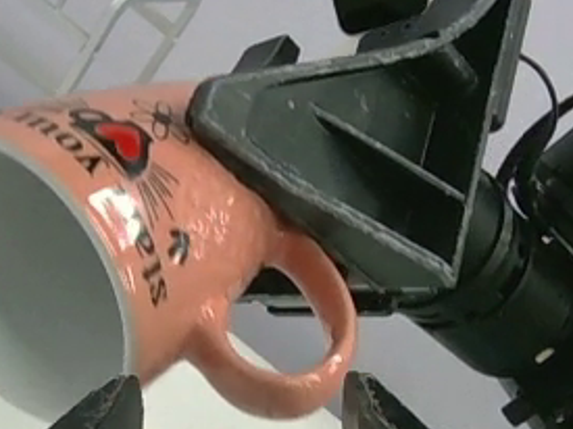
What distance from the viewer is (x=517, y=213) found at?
29.4 cm

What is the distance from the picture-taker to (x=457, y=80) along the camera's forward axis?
0.753 feet

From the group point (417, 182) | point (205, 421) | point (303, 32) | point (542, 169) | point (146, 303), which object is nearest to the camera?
point (146, 303)

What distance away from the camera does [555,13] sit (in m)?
0.697

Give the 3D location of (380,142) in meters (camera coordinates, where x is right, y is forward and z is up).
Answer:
(0.024, 0.216, 0.018)

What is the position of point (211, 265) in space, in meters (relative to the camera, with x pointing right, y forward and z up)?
(-0.016, 0.169, -0.011)

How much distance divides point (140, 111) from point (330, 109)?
5.0cm

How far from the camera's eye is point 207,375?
16.7 cm

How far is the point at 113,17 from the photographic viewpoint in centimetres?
49.4

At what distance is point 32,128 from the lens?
0.514 ft

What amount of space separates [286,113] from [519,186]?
142mm

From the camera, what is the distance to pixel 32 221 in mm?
192

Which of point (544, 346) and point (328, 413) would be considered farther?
point (328, 413)

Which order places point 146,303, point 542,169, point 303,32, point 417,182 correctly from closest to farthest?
1. point 146,303
2. point 417,182
3. point 542,169
4. point 303,32

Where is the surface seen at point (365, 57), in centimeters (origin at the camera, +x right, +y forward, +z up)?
(1.9, 21.0, 3.9)

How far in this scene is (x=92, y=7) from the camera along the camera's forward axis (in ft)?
2.492

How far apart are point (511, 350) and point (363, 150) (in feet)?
0.460

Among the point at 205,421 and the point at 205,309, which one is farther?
the point at 205,421

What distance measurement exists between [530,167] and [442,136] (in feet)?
0.284

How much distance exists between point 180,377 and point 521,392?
372 mm

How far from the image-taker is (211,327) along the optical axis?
0.549 feet

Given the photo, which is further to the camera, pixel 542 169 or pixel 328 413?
pixel 328 413

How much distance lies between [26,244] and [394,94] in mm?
103
